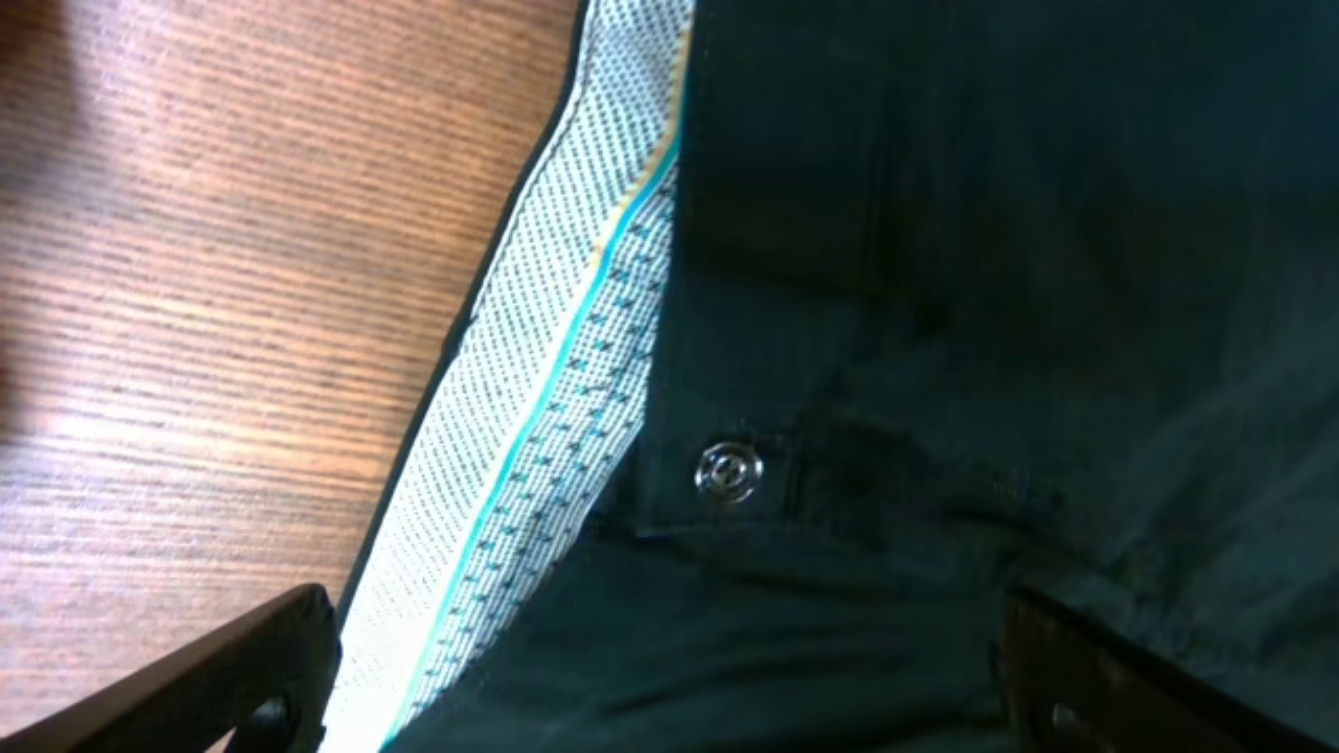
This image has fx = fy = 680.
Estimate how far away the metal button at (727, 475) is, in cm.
17.0
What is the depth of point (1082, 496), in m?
0.197
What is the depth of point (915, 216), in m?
0.152
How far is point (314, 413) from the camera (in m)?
0.137
